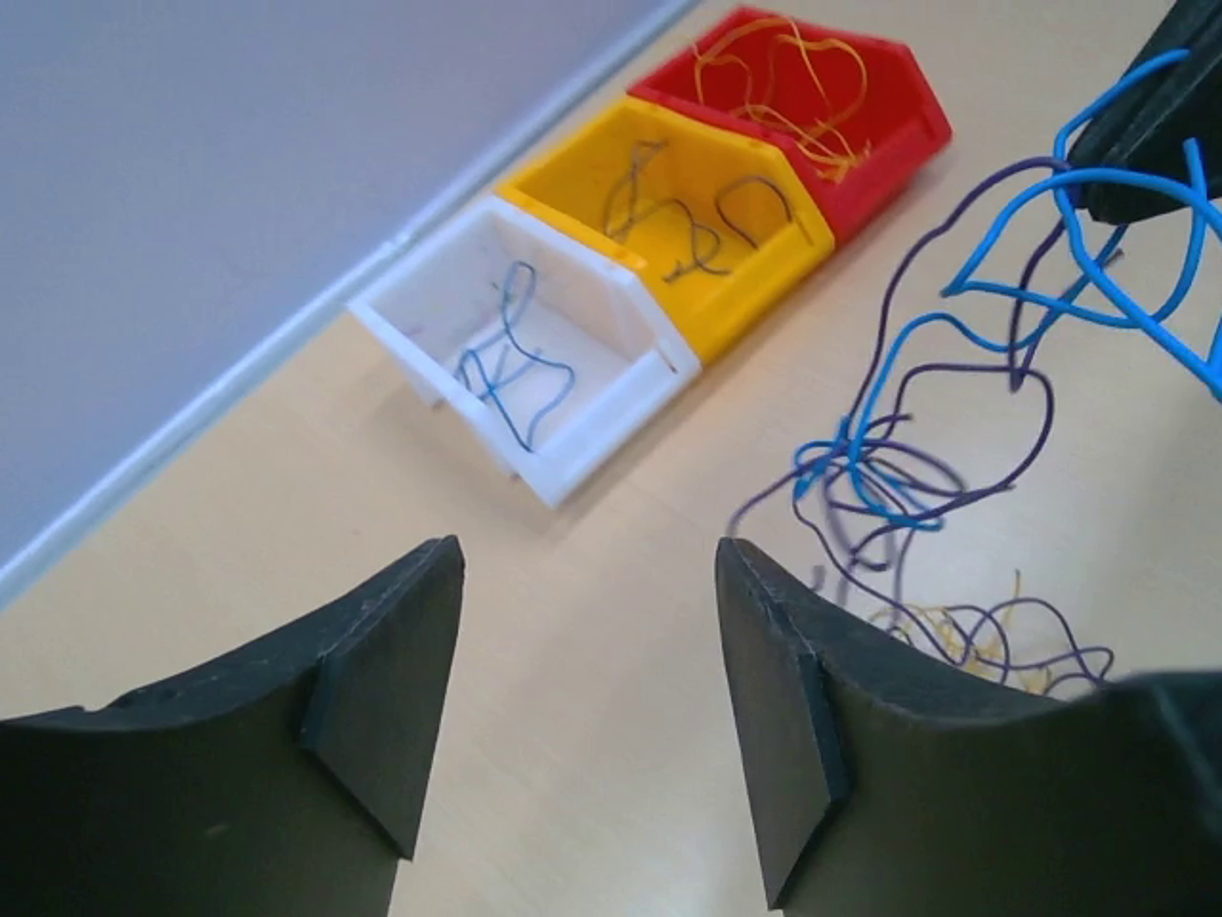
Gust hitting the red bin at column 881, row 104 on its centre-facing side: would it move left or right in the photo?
right
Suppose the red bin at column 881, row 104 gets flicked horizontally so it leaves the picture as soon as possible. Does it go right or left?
right
